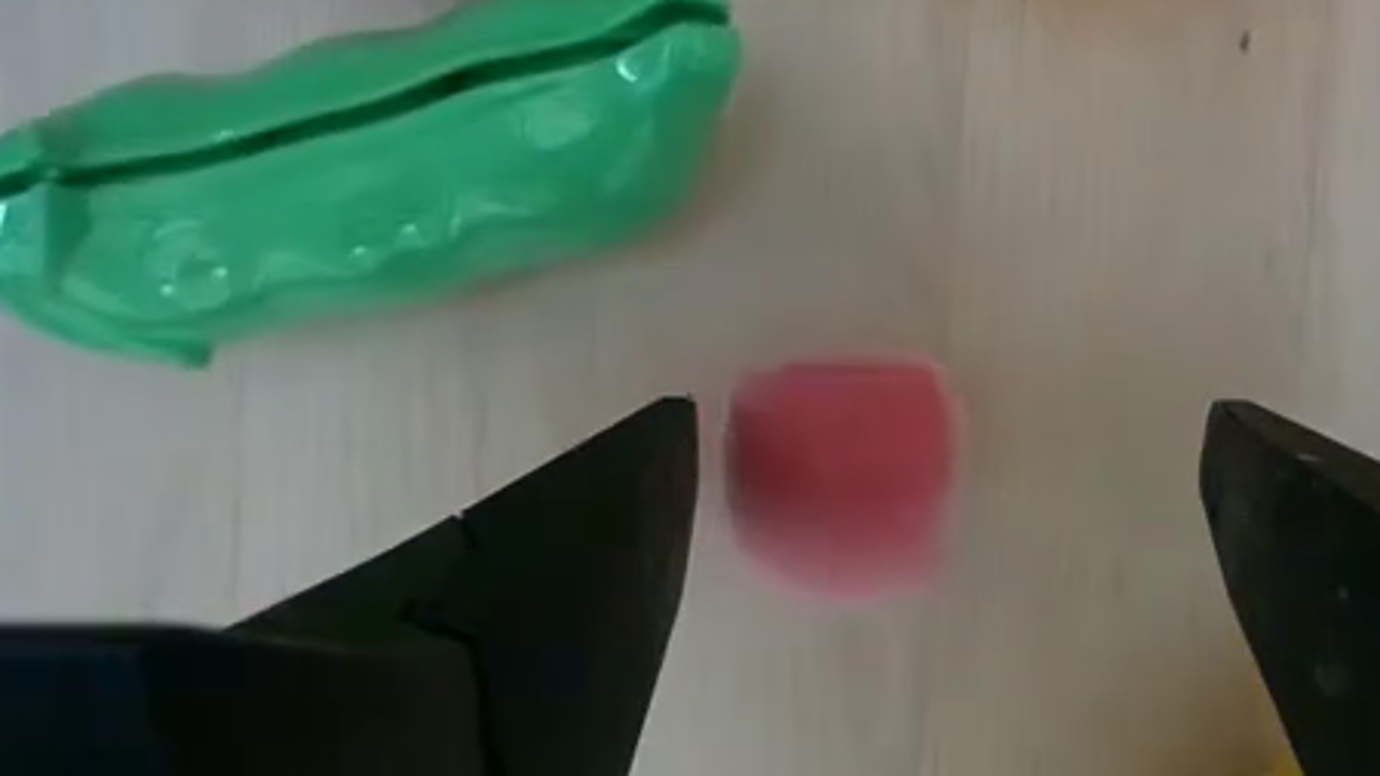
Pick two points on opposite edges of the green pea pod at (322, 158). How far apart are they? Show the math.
Actual size ≈ 2.8 cm
Endpoints: (292, 52), (365, 309)
Size in the image = √((365 − 292)² + (309 − 52)²) = 267 px
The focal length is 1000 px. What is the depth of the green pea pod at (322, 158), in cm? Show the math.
Distance = focal length × actual size ÷ size in the image = 1000 × 2.8 ÷ 267 = 10.5 cm
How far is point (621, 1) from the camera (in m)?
0.098
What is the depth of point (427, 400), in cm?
12.4
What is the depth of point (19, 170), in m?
0.098
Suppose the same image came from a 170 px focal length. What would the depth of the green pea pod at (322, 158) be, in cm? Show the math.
Distance = focal length × actual size ÷ size in the image = 170 × 2.8 ÷ 267 = 1.8 cm
